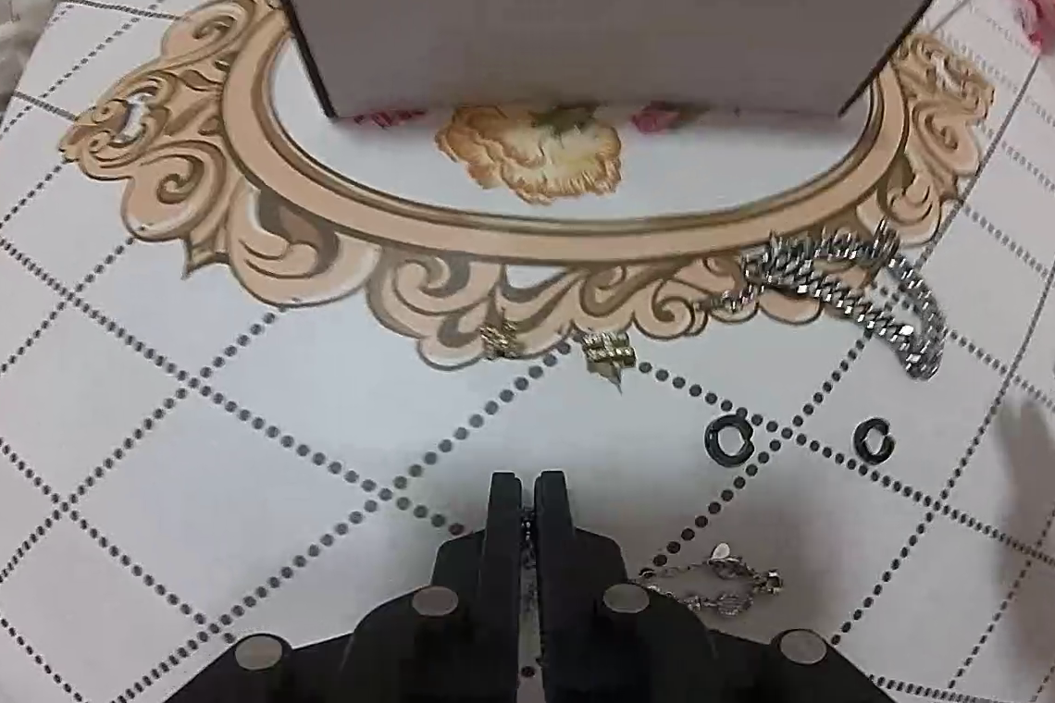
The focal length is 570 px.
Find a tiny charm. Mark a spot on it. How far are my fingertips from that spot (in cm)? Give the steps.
Where the fingertips would meet: pixel (519, 488), depth ≈ 13.1 cm
Tiny charm: pixel (607, 351), depth ≈ 14.5 cm
Ahead = object depth - fingertip depth = 14.5 - 13.1 = 1.4 cm
Right of the fingertips ≈ 2.2 cm
Down from the fingertips ≈ -3.2 cm
Straight-line distance = √(ahead² + right² + down²) = √(1.4² + 2.2² + (-3.2)²) = 4.1 cm
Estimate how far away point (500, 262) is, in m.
0.151
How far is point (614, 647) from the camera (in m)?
0.073
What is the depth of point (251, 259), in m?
0.149
